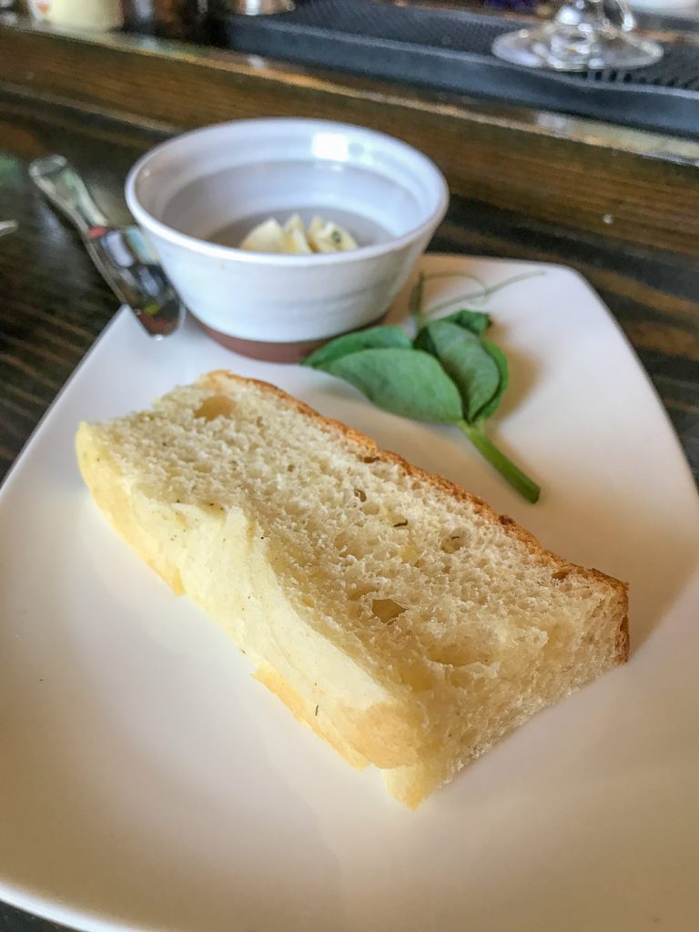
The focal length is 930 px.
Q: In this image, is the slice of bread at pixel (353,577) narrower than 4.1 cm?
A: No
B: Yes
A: A
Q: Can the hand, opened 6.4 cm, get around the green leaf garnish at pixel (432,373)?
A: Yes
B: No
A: A
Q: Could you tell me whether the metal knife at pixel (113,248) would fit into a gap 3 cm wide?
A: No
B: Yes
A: B
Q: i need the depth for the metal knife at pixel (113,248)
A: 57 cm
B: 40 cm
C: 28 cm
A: C
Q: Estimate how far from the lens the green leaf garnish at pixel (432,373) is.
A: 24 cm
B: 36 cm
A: A
